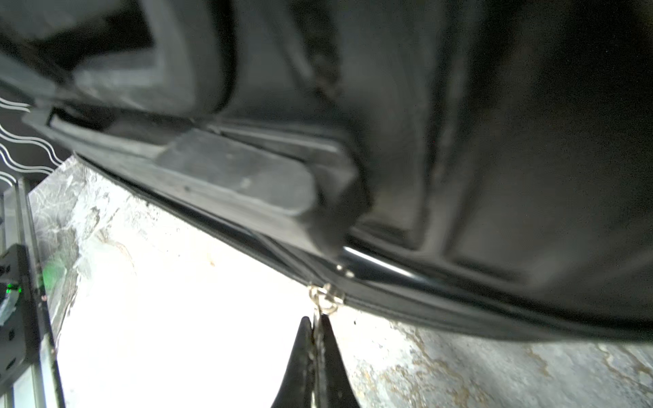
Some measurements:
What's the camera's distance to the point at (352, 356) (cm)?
The camera is 15.8 cm from the point at (352, 356).
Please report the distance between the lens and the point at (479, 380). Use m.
About 0.134 m.
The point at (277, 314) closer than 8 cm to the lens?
no
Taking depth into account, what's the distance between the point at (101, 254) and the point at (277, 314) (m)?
0.254 m
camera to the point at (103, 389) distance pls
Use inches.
7.9 in or so.
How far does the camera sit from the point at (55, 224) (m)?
That's 0.343 m.
